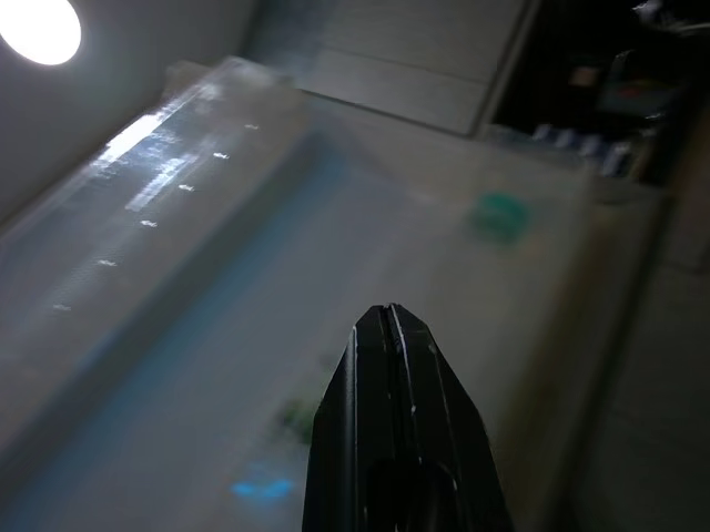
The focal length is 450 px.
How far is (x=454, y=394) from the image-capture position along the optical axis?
7.6 cm

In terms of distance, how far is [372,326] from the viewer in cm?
9.2

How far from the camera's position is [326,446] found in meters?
0.069

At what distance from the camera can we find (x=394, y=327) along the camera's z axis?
93mm

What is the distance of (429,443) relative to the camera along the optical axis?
66 millimetres

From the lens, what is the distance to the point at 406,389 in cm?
7.5

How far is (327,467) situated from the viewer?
2.59 inches

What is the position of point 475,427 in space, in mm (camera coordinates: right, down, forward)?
(19, 26, 71)

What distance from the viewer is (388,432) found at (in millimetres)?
68

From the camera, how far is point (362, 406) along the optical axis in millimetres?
72
